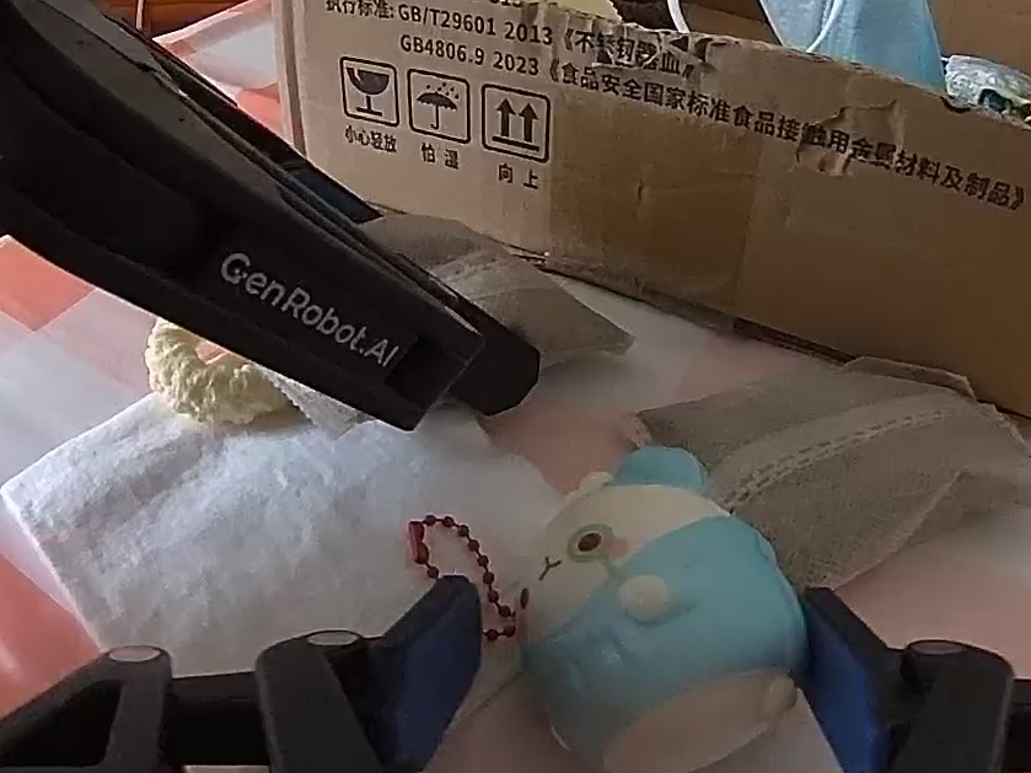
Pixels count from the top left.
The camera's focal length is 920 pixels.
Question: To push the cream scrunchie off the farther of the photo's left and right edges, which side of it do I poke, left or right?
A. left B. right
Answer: A. left

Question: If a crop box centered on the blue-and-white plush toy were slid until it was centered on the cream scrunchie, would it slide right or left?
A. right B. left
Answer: B. left

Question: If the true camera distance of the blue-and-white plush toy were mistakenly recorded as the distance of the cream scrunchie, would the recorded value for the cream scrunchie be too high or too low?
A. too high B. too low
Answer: B. too low

